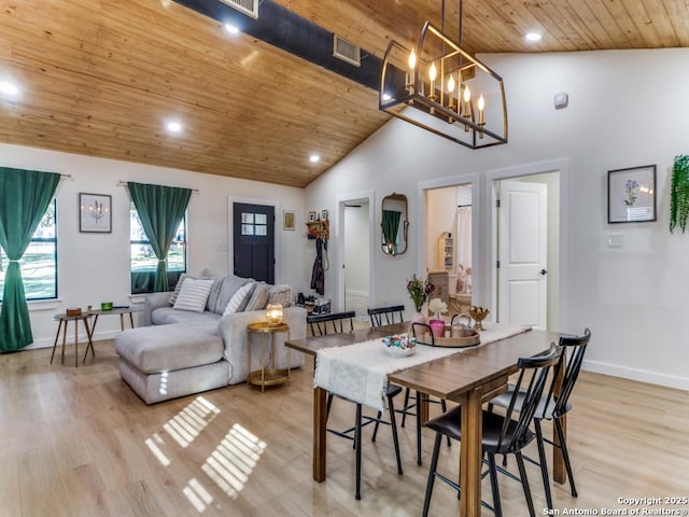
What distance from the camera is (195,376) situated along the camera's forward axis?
10.7 feet

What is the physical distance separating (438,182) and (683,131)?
8.05 ft

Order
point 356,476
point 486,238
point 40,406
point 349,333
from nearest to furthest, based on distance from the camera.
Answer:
point 356,476 < point 349,333 < point 40,406 < point 486,238

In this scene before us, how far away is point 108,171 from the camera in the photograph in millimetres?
5297

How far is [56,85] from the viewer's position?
3.83 meters

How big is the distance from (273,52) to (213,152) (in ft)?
6.97

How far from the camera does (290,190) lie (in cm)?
727

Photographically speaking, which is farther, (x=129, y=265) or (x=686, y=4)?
(x=129, y=265)

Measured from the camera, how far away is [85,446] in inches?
94.9

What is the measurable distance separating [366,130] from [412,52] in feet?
13.0

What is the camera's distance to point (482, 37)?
3.92 m

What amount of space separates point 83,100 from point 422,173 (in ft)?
13.4

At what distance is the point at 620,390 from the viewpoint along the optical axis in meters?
3.33

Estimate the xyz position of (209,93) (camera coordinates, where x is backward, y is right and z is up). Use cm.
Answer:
(-437, -153, 188)

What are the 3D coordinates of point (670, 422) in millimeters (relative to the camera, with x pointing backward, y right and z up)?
(-2711, 2292, -1156)

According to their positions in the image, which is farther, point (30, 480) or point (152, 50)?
point (152, 50)

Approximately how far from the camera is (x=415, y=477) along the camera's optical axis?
2088mm

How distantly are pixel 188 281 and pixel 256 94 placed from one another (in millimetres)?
2507

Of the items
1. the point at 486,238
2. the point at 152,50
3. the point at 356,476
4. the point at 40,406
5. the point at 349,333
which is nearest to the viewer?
the point at 356,476

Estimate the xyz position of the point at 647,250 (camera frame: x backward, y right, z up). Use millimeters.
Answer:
(-3494, 2749, 73)

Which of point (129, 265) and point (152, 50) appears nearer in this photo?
point (152, 50)

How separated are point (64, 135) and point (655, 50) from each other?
6.26 meters

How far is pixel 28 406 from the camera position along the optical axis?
3018 millimetres
